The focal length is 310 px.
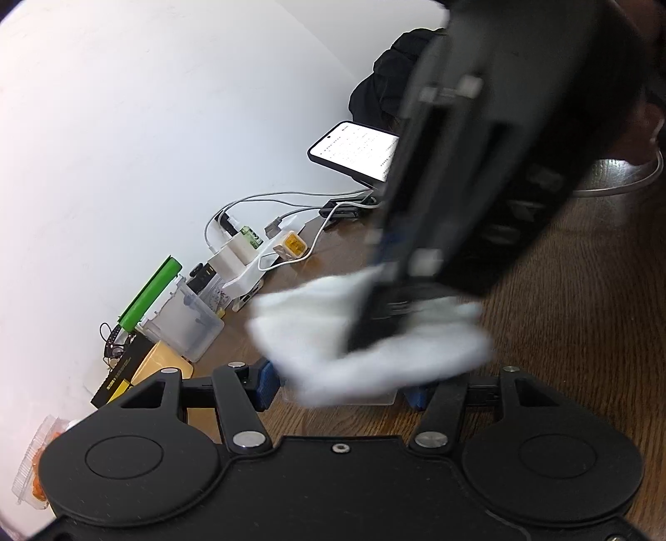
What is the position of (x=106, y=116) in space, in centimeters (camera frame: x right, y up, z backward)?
(-56.9, 38.6, -52.3)

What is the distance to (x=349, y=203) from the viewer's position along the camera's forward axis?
413mm

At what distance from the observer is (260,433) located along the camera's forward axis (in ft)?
0.212

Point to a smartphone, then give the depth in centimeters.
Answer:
(354,151), 31.3 centimeters

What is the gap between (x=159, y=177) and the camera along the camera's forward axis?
0.623 m

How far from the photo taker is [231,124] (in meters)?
0.739

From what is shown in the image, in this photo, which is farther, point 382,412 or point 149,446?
point 382,412

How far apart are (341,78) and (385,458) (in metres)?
1.219

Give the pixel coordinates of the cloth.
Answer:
(333, 333)

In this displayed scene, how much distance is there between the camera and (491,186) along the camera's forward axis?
62mm

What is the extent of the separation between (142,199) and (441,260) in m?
0.724

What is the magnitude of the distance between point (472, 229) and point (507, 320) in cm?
9.0

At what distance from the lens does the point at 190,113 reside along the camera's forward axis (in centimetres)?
66.6

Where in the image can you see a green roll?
(150, 291)

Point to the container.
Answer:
[376,400]

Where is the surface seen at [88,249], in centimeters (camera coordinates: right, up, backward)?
(-55.2, 5.4, -51.5)

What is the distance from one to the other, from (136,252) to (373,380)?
0.674m

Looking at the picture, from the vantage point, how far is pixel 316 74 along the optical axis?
0.928 meters

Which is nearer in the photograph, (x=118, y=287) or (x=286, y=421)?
(x=286, y=421)

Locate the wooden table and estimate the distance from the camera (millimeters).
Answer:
(561,312), 113 millimeters

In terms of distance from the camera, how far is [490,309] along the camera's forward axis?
14.9 centimetres

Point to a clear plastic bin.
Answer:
[187,322]

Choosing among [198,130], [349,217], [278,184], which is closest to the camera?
[349,217]
